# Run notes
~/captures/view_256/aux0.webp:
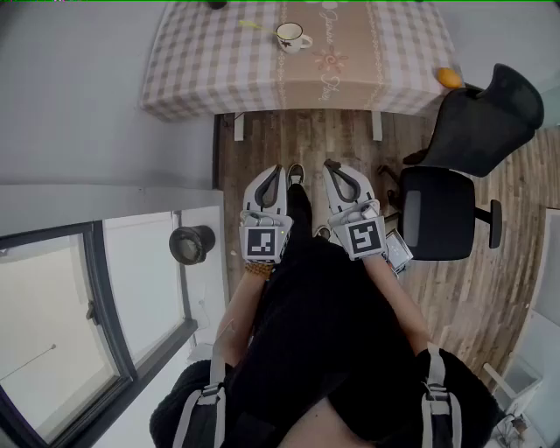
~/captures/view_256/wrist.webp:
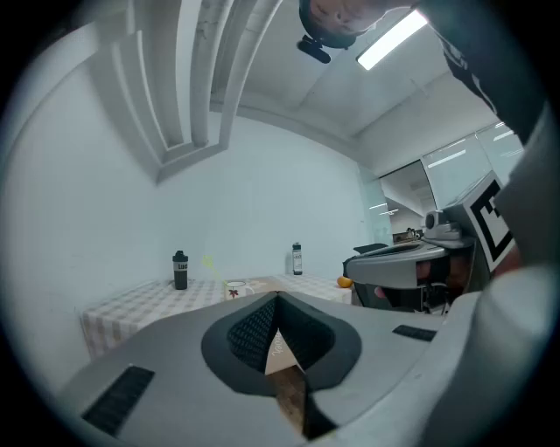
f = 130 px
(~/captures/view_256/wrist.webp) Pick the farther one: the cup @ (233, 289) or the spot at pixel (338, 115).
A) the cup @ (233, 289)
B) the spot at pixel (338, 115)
B) the spot at pixel (338, 115)

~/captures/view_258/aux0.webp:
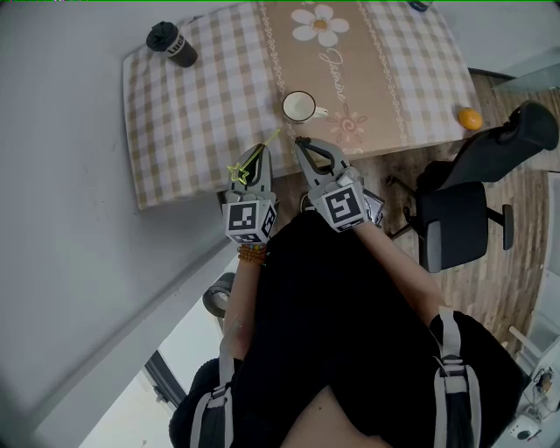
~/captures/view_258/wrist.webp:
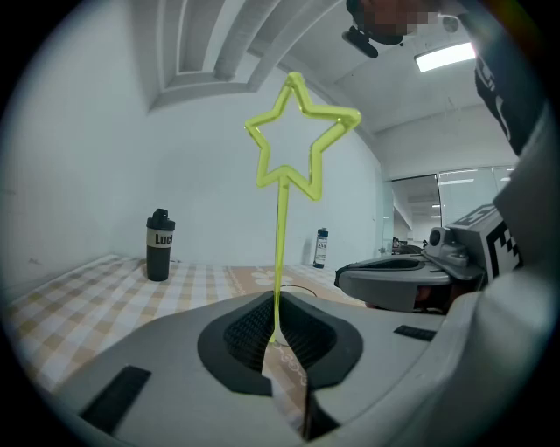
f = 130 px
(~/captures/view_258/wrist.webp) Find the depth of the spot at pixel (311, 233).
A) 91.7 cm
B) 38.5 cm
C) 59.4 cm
A) 91.7 cm

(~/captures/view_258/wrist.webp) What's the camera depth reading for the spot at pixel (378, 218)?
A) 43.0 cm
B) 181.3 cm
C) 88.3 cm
B) 181.3 cm

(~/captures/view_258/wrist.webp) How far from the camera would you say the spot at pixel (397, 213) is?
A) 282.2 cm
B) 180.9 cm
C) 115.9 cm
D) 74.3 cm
A) 282.2 cm

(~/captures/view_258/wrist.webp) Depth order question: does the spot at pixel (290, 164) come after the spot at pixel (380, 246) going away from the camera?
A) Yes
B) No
B) No

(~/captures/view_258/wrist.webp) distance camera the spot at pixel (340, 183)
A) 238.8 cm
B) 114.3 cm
B) 114.3 cm

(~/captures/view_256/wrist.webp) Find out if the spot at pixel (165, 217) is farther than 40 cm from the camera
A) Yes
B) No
A) Yes

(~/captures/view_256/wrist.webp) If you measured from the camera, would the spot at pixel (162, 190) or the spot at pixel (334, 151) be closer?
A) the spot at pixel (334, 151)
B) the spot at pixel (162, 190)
B) the spot at pixel (162, 190)

